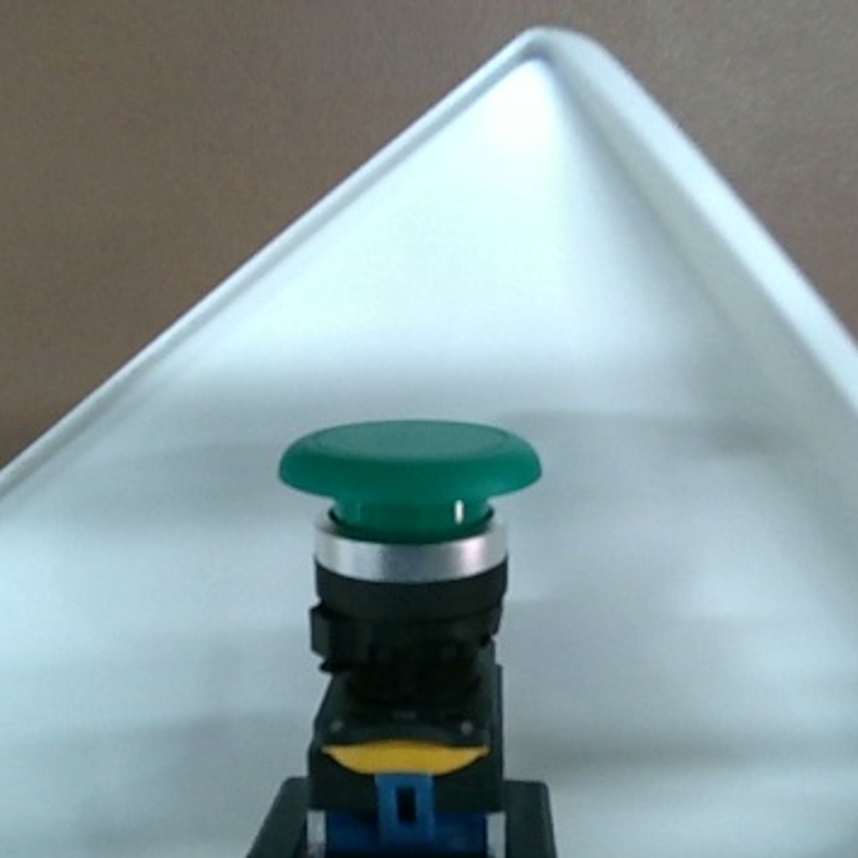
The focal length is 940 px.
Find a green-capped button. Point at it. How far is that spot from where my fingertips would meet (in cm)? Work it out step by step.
Where the fingertips would meet: at (420, 839), depth: about 16.4 cm
Green-capped button: at (409, 482), depth: about 12.8 cm
Forward = object depth - fingertip depth = 12.8 - 16.4 = -3.6 cm
Right of the fingertips: about 0.1 cm
Down from the fingertips: about -6.2 cm
Straight-line distance = sqrt(forward^2 + right^2 + down^2) = sqrt((-3.6)^2 + 0.1^2 + (-6.2)^2) = 7.2 cm
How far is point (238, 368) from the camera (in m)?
0.240
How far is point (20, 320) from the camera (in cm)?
26.1
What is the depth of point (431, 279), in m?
0.235
